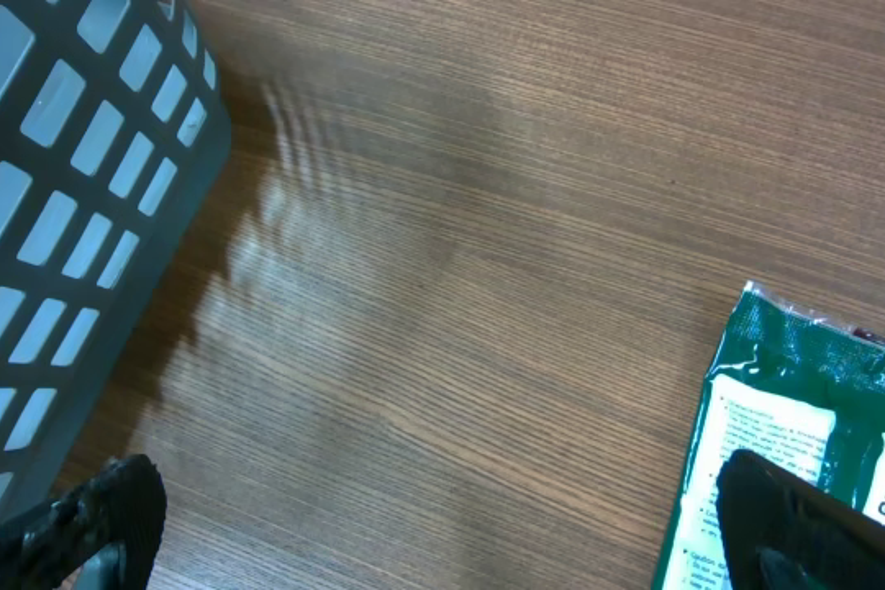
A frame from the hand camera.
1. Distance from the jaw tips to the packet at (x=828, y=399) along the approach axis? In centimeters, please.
12.1 cm more.
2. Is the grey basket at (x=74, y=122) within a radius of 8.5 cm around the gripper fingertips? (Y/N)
N
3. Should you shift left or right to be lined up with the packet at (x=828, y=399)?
Right for the packet at (x=828, y=399).
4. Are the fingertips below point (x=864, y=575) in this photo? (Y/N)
N.
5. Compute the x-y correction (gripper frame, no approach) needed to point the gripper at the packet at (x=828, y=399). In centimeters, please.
Shift 17.2 cm right and 7.2 cm down.
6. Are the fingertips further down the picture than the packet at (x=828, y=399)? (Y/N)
Y.
